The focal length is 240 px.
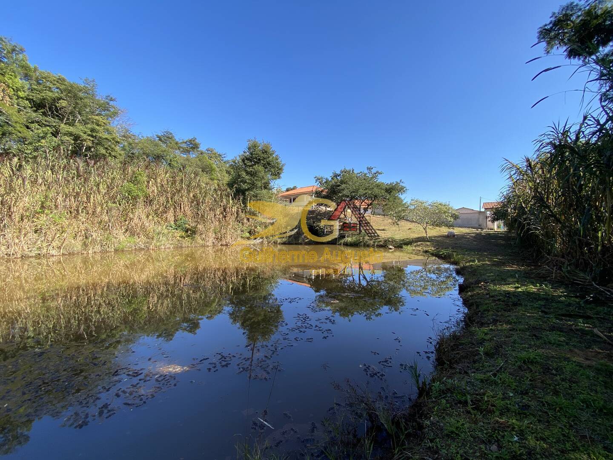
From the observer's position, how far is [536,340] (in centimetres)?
248

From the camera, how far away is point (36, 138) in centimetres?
1162

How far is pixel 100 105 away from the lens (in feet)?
58.9

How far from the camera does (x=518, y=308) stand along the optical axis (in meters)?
3.39

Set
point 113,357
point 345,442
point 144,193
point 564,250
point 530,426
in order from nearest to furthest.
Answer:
1. point 530,426
2. point 345,442
3. point 113,357
4. point 564,250
5. point 144,193

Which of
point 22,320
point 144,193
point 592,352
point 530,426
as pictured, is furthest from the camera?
point 144,193

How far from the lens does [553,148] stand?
374 centimetres

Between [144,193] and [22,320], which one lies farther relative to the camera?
[144,193]

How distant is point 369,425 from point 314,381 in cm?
68

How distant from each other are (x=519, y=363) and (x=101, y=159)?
17380mm

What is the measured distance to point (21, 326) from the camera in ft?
11.1

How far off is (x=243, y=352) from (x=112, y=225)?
10385mm

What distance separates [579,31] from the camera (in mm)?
3826

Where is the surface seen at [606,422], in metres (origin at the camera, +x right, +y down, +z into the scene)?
(1.80, 1.16, 1.44)

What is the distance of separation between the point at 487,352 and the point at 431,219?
38.1 feet

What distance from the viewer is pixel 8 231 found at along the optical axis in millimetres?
7344

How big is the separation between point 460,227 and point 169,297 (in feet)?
77.1

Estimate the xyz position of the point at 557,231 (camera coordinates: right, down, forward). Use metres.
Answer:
(4.95, 0.02, 4.74)

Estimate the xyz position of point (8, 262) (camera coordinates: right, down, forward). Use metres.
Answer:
(-8.69, 0.94, 7.01)

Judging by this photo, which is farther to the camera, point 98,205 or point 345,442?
point 98,205

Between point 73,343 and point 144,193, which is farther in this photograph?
point 144,193

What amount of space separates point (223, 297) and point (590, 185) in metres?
6.60

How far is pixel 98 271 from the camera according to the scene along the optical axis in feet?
21.1
